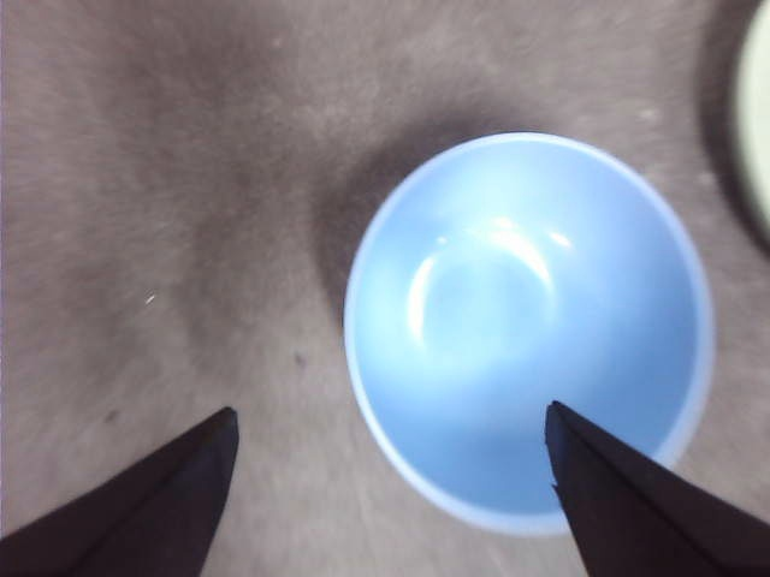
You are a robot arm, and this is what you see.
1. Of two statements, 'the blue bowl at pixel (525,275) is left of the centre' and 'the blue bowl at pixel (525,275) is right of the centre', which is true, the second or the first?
the second
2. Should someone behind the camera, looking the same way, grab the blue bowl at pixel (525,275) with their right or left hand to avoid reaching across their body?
right
